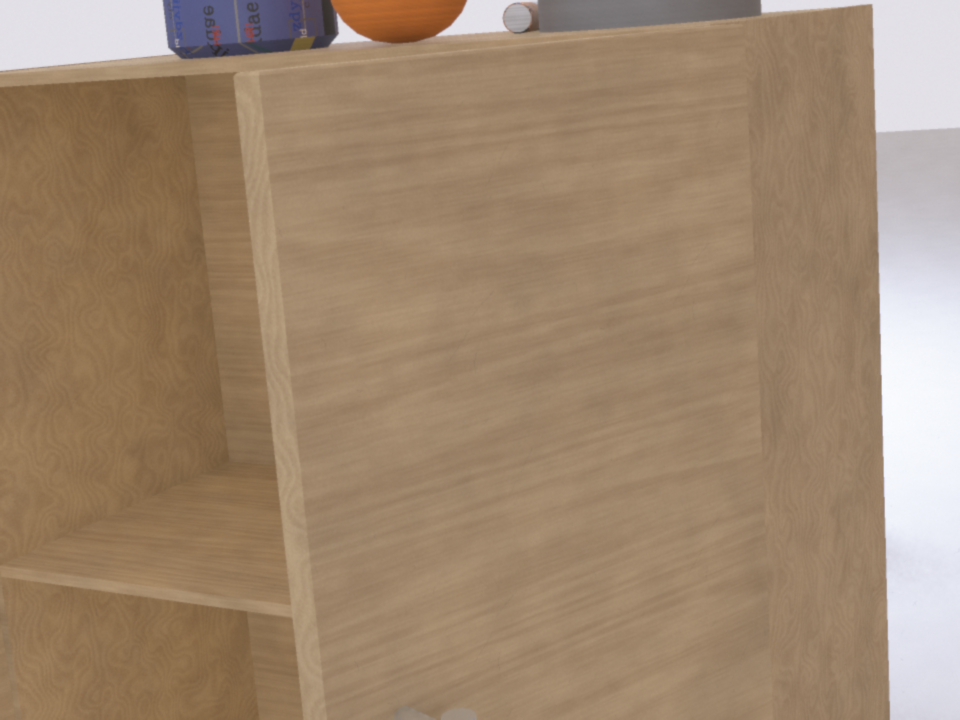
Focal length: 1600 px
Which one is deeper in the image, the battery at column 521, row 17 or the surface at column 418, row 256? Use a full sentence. Of the surface at column 418, row 256 and the battery at column 521, row 17, the one sitting further away is the battery at column 521, row 17.
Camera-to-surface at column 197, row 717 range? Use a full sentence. The distance from the camera to the surface at column 197, row 717 is 101.0 centimetres.
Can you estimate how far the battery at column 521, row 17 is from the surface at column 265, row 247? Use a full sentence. From the surface at column 265, row 247 to the battery at column 521, row 17 it is 31.2 centimetres.
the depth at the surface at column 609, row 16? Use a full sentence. Looking through the camera, the surface at column 609, row 16 is about 69.0 centimetres away.
